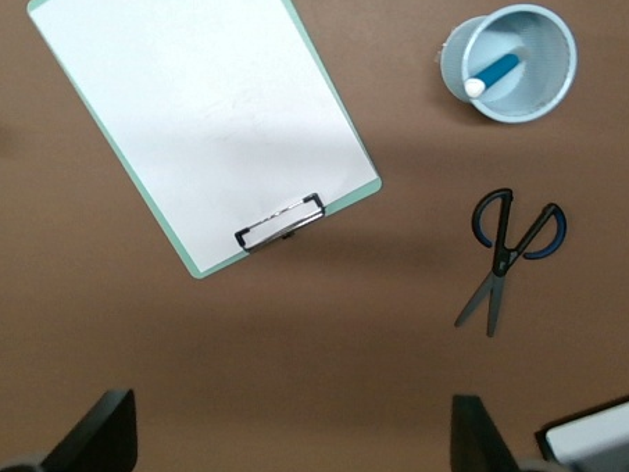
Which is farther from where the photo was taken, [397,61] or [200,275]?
[200,275]

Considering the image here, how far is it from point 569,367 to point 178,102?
50.6cm

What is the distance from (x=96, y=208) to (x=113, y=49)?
0.160 m

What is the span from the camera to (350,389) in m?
0.612

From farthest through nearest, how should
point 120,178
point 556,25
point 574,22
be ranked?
point 120,178, point 574,22, point 556,25

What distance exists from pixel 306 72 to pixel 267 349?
0.298 meters

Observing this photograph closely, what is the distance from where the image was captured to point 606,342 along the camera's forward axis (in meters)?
0.584

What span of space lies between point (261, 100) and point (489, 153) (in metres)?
0.230

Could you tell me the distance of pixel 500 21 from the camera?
46.6 centimetres

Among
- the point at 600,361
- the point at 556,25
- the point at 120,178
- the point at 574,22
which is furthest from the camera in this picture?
the point at 600,361

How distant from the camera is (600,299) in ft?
1.865

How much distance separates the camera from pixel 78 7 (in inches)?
19.49

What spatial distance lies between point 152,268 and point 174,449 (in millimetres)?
226

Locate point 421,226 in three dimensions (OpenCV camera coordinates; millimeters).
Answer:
(110, -10, 551)

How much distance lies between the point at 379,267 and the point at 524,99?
8.61 inches

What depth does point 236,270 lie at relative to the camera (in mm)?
572

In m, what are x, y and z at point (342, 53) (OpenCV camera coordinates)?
(0.026, -0.173, 0.501)

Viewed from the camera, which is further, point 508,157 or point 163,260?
point 163,260

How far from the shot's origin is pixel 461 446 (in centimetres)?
13.7

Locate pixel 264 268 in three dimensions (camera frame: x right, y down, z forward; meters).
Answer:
(-0.052, 0.034, 0.570)

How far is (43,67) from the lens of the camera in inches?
20.24

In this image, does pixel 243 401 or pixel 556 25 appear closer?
pixel 556 25

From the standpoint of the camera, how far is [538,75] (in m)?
0.456
